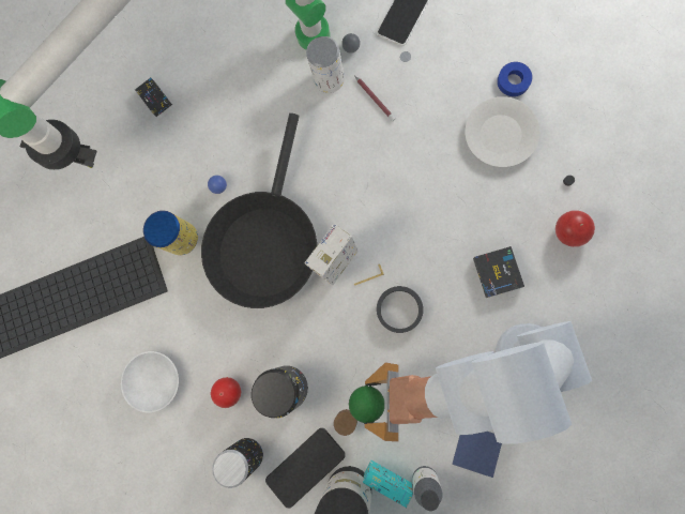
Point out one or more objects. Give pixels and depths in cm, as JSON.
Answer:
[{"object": "bottle", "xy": [427, 487], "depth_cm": 93.1}, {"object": "can", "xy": [325, 64], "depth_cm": 106.1}, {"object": "box", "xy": [153, 96], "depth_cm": 119.2}, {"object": "phone", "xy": [305, 467], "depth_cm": 106.3}]

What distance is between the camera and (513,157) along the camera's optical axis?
3.647 feet

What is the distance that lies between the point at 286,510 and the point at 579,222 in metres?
0.794

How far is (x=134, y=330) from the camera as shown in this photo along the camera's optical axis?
3.750 feet

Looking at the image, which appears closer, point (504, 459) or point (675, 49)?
point (504, 459)

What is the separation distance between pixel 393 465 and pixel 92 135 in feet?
3.149

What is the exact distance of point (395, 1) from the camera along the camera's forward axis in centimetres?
118.9

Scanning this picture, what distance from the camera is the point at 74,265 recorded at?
1161 mm

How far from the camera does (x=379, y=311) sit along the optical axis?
1.079 metres

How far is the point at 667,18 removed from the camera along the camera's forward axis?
1.138m

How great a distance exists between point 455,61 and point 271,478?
94.2cm

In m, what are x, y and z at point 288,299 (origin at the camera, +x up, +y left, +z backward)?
(-0.084, 0.107, -1.078)

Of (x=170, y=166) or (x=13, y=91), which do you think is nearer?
(x=13, y=91)

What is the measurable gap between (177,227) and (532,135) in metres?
0.739

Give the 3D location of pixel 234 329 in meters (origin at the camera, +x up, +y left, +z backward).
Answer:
(-0.150, 0.223, -1.124)

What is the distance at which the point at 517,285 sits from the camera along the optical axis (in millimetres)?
1058

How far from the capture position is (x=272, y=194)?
1112mm

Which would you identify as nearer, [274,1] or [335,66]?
[335,66]
